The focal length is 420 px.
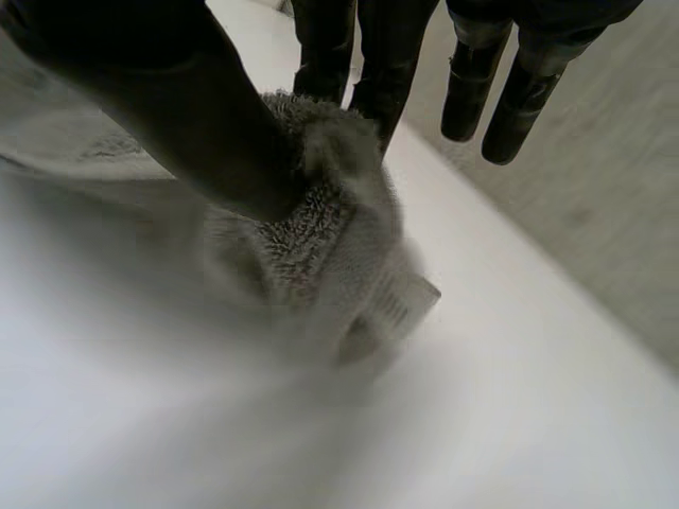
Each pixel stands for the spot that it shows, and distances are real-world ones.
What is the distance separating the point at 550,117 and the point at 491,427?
0.456 meters

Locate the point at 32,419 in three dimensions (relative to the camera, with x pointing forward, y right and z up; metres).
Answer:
(0.203, -0.149, -0.083)

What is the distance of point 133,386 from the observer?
23.0 cm

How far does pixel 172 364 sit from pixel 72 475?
71mm

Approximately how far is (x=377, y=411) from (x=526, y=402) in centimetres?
17.0

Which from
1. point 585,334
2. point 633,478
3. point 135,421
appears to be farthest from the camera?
point 585,334

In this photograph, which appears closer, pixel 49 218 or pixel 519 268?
pixel 49 218

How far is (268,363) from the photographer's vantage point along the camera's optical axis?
0.902 ft

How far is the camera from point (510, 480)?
31.8 cm

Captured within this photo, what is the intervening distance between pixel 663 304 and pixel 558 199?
186 millimetres

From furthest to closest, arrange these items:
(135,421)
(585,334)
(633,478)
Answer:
(585,334) → (633,478) → (135,421)

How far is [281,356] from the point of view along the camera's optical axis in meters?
0.283

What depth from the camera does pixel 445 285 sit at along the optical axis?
436mm

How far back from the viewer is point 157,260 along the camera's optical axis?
289 mm

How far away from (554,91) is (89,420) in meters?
0.650

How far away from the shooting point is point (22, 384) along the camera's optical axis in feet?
0.691

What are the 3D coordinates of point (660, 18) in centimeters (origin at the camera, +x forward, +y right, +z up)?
(49.4, 38.6, 27.7)

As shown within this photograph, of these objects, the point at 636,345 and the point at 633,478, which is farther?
the point at 636,345

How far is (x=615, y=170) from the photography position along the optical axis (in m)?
0.544

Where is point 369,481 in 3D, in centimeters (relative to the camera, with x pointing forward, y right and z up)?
(25.6, 2.1, -14.2)

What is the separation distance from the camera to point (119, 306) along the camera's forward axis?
0.843 feet

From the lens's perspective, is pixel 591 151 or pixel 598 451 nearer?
pixel 598 451

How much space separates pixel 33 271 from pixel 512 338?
414mm
